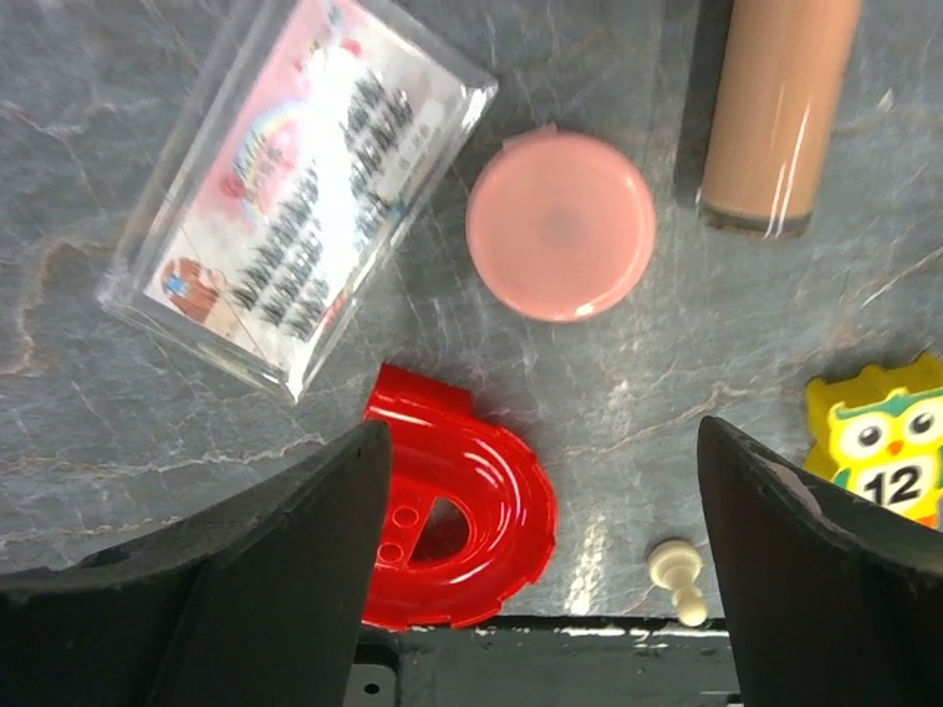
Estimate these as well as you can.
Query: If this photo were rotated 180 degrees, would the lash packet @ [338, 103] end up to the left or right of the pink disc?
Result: Right.
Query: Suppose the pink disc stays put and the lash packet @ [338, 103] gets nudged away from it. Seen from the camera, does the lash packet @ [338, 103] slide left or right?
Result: Left.
